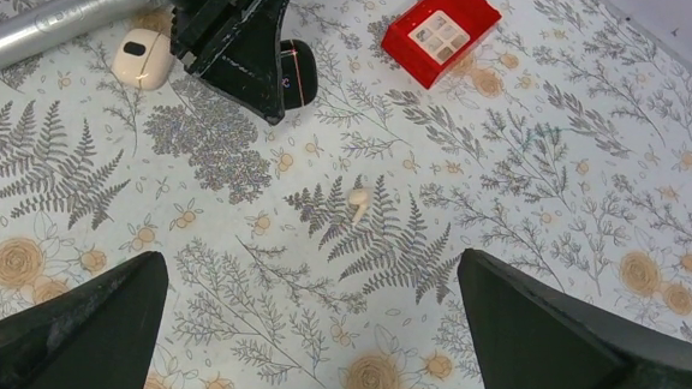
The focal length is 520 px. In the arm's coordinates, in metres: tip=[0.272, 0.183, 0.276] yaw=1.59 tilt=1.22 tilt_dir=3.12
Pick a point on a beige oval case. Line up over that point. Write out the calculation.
Beige oval case: pixel (142, 64)
Spot straight below the gripper: (271, 338)
Offset right in the picture ≈ -0.117 m
Offset up in the picture ≈ 0.220 m
Picture right, in the arm's axes = (cos(yaw), sin(yaw)) = (cos(1.59), sin(1.59)) = (-0.019, 1.000)
Picture up, in the arm's axes = (-sin(yaw), cos(yaw)) = (-1.000, -0.019)
Move = offset right × picture right + offset up × picture up = -0.117 × (-0.019, 1.000) + 0.220 × (-1.000, -0.019) = (-0.218, -0.121) m
Target = tip + move = (0.272, 0.183) + (-0.218, -0.121) = (0.054, 0.062) m
Distance to move = √((-0.218)² + (-0.121)²) = 0.249 m
Already lined up (within 0.02 m)? 0.249 ≥ 0.02, so no
